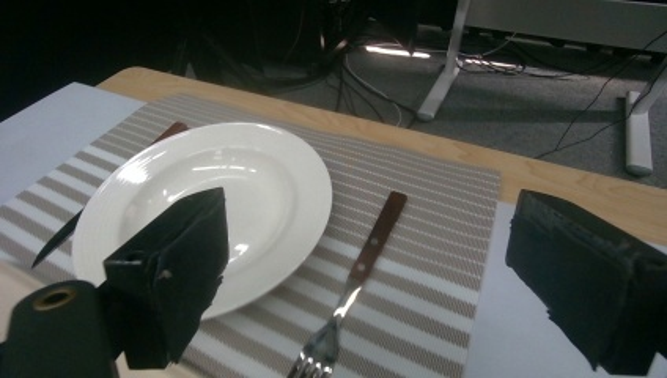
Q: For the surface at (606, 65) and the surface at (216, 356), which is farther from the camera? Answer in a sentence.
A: The surface at (606, 65), it's more distant.
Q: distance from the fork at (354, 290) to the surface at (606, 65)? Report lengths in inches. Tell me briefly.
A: Close to 78.7 inches.
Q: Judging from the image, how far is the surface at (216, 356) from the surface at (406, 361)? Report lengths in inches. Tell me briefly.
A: ~5.2 inches
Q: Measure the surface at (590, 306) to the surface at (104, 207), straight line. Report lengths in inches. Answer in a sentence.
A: I'd say 13.4 inches.
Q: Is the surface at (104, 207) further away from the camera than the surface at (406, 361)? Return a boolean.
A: true
